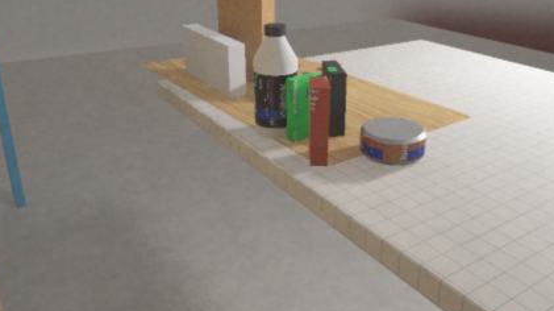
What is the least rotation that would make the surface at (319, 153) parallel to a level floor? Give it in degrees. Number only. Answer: 90
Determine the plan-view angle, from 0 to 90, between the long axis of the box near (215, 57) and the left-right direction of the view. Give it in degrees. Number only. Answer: 60
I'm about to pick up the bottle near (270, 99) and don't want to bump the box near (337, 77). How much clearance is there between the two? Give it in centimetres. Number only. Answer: 4.2
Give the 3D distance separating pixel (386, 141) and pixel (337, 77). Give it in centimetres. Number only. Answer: 11.9
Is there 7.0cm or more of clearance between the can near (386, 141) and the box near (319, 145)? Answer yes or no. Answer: no
